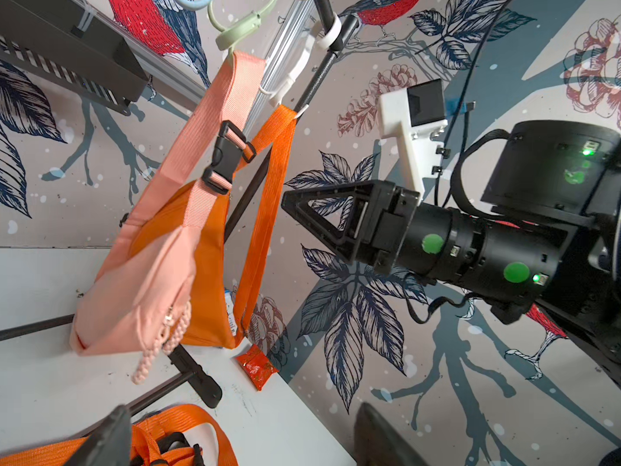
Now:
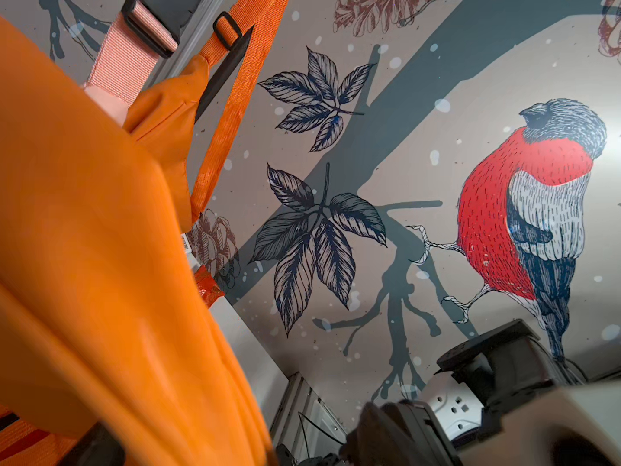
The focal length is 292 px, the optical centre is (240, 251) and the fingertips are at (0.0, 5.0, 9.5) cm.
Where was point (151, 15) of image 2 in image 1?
[219, 176]
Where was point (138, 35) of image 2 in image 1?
[212, 189]
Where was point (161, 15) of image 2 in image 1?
[224, 173]
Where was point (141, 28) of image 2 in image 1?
[214, 184]
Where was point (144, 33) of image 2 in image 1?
[215, 186]
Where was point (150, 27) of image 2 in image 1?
[218, 181]
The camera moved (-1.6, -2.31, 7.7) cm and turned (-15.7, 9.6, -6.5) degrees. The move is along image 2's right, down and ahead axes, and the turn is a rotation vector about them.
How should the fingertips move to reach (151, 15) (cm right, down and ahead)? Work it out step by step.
Same point in image 1: (219, 176)
Lens distortion: small, but non-square pixels can throw off triangulation
Estimated depth ~ 20.4 cm
Right of the camera ~ -6.2 cm
Down from the camera ~ -15.4 cm
From the fingertips = (right, down, depth) - fingertips = (-6.2, -15.4, 20.4) - (0.0, 5.0, 9.5) = (-6.2, -20.4, 10.9) cm
Between the fingers? no
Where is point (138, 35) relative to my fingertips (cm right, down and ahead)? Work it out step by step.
Same point in image 1: (212, 189)
Lens distortion: small, but non-square pixels can throw off triangulation
Estimated depth ~ 21.0 cm
Right of the camera ~ -7.3 cm
Down from the camera ~ -14.6 cm
From the fingertips = (right, down, depth) - fingertips = (-7.3, -14.6, 21.0) - (0.0, 5.0, 9.5) = (-7.3, -19.6, 11.5) cm
Between the fingers? no
